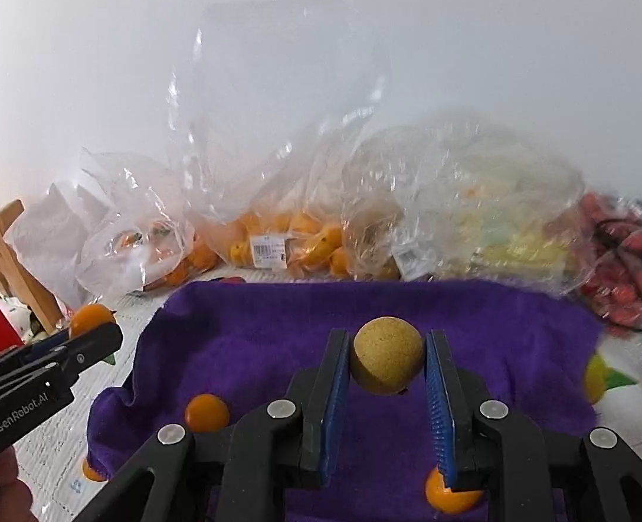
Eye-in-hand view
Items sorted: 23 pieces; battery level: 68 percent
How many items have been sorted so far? 23 pieces
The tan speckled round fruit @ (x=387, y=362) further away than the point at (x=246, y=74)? no
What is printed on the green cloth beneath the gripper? The cloth beneath the gripper is purple rather than green, and no print is visible on it.
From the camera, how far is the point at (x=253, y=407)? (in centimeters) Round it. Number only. 27
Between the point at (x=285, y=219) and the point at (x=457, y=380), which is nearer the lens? point at (x=457, y=380)
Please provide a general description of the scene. A black gripper holds a round, tan fruit above a cloth spread on a pale surface, with several small orange fruits lying nearby. Behind the cloth, clear plastic bags containing produce rest against a plain, light-coloured wall. Part of another black device and the tips of a person's fingers are visible at the left edge.
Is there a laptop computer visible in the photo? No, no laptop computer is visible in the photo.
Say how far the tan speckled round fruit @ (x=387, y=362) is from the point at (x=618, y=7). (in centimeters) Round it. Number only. 45
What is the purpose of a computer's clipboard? A computer's clipboard temporarily stores copied or cut data so that it may be pasted elsewhere.
